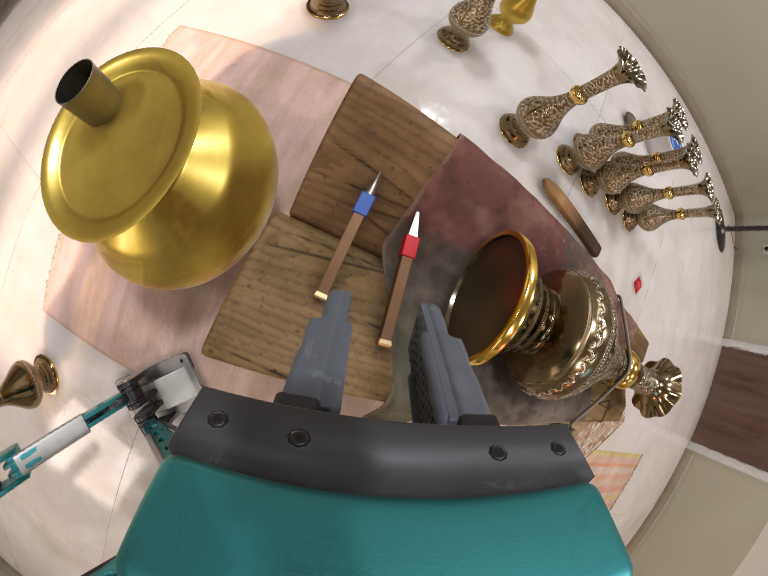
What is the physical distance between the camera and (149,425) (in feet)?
1.231

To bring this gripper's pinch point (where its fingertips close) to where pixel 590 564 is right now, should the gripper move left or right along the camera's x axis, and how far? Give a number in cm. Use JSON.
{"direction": "right", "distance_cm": 4.0}

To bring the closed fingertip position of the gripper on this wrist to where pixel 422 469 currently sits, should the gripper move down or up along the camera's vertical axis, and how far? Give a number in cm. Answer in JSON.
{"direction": "down", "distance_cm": 1.9}

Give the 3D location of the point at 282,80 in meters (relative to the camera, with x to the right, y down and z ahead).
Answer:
(-0.213, -0.436, 0.518)

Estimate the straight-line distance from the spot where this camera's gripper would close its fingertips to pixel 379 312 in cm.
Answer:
10.0

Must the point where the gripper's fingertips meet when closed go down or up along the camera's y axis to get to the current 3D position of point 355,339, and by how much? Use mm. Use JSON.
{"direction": "down", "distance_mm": 23}

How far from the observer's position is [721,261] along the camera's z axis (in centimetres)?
120.7

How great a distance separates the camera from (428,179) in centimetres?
24.1

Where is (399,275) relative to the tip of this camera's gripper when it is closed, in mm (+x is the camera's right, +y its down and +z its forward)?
(14, -26, 86)

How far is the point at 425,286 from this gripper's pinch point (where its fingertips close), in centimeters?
13.3

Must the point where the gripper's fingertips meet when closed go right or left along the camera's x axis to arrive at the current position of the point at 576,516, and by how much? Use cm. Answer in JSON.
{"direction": "right", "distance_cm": 4.1}

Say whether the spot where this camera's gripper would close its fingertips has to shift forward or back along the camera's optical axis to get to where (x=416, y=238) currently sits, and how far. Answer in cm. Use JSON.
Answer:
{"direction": "forward", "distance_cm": 9.1}

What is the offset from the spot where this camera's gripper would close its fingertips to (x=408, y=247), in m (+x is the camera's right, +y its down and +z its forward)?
(0.021, -0.049, 0.089)

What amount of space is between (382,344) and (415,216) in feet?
0.354

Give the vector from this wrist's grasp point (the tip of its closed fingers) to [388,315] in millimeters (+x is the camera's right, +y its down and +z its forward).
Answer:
(5, 4, 81)

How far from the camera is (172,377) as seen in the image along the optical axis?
1.566 feet

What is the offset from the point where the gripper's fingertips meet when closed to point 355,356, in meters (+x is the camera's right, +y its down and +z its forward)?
(-0.020, 0.035, 0.076)

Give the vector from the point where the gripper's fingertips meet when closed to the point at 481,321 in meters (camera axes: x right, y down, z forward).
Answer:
(0.070, 0.007, 0.056)
